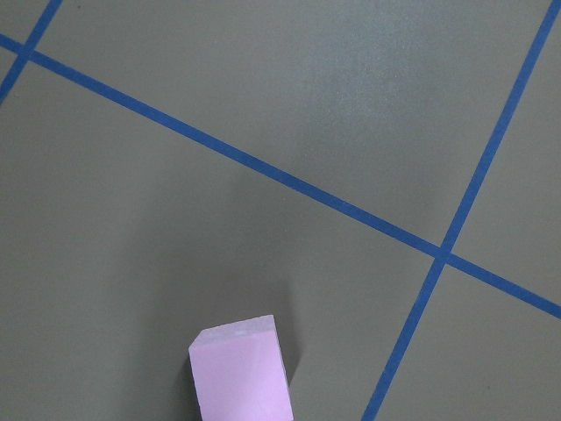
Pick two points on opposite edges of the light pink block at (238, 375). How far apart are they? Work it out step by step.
True span ≈ 6.0 cm
Endpoints: (195, 384), (283, 367)
Span in pixels = √((283 - 195)² + (384 - 367)²) = 90 px
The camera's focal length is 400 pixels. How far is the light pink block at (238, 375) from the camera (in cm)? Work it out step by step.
Depth = focal length × true span / span in pixels = 400 × 6.0 / 90 = 26.7 cm
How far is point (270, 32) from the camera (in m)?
0.357
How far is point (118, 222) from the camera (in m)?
0.341
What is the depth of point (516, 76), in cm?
36.0
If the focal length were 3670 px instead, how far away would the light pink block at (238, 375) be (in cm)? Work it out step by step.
Depth = focal length × true span / span in pixels = 3670 × 6.0 / 90 = 244.7 cm
